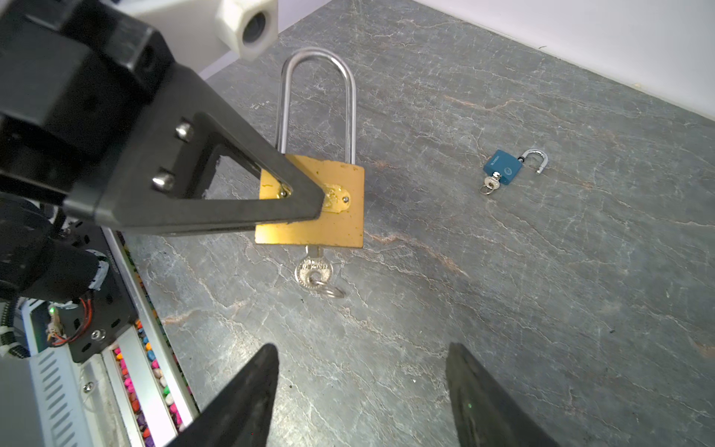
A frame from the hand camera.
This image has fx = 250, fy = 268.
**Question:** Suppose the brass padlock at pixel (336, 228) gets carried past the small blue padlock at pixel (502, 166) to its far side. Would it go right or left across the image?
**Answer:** right

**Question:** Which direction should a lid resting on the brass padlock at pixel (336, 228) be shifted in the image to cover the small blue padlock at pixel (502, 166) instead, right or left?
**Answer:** right

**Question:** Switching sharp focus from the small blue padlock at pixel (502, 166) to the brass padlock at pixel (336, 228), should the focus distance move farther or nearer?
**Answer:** nearer

